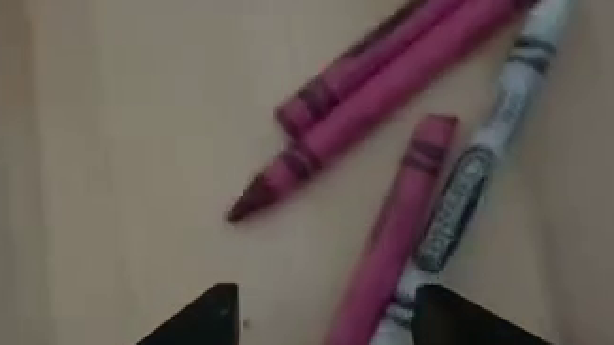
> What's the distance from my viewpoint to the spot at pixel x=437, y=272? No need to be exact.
Roughly 13 cm from the viewpoint.
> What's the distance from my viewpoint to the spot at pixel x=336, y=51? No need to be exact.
That's 15 cm.
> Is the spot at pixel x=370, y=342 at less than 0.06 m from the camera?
No.
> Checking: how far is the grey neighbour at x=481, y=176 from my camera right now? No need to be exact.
13 cm from the camera.
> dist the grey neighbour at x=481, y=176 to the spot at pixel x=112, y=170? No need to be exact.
Close to 9 cm.
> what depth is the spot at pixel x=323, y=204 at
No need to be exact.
Its depth is about 14 cm.
